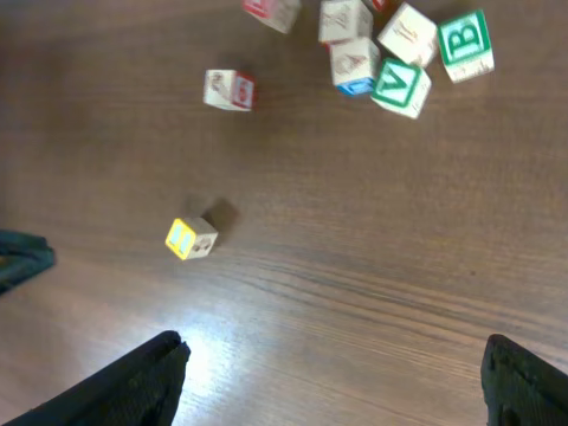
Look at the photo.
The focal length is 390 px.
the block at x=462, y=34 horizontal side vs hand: Right.
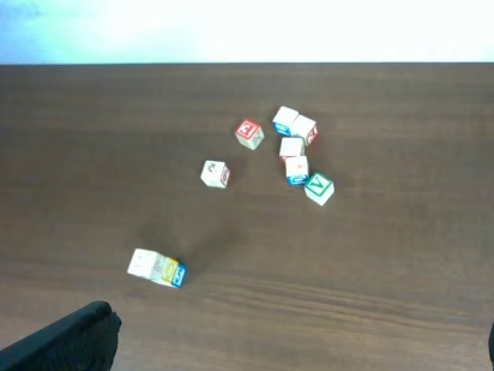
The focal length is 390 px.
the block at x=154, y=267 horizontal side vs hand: Left.
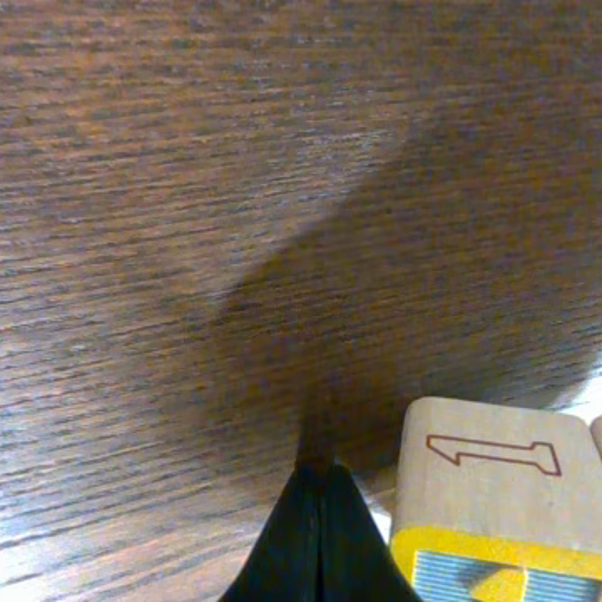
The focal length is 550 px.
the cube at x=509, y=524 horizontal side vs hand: Right.
